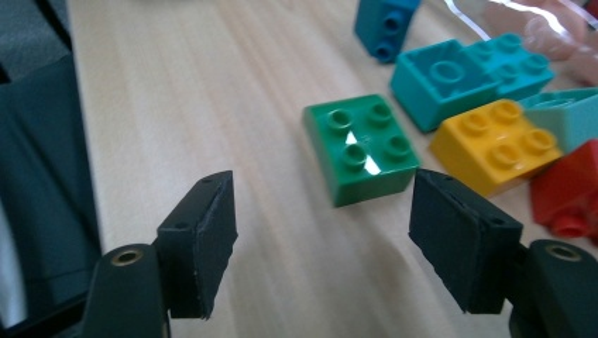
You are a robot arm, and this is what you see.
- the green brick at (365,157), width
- 3.4 cm.
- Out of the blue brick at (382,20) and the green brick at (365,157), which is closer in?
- The green brick.
